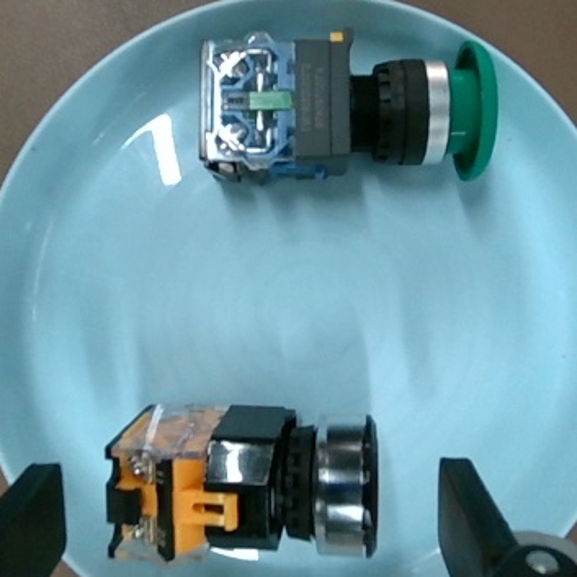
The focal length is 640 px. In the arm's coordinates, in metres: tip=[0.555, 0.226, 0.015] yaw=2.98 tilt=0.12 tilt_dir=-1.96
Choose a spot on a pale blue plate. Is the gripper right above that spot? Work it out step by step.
Pale blue plate: pixel (465, 313)
Where the gripper would land: (254, 474)
Offset right in the image: about 0.064 m
Offset up in the image: about 0.039 m
Image right, in the arm's axes = (cos(yaw), sin(yaw)) = (cos(2.98), sin(2.98)) = (-0.987, 0.161)
Image up, in the arm's axes = (-sin(yaw), cos(yaw)) = (-0.161, -0.987)
Move = offset right * image right + offset up * image up = 0.064 * (-0.987, 0.161) + 0.039 * (-0.161, -0.987) = (-0.069, -0.028) m
Goal = tip + move = (0.555, 0.226) + (-0.069, -0.028) = (0.486, 0.198) m
Distance to move = sqrt((-0.069)^2 + (-0.028)^2) = 0.074 m
Lined up (within 0.02 m)? 0.074 >= 0.02, so no
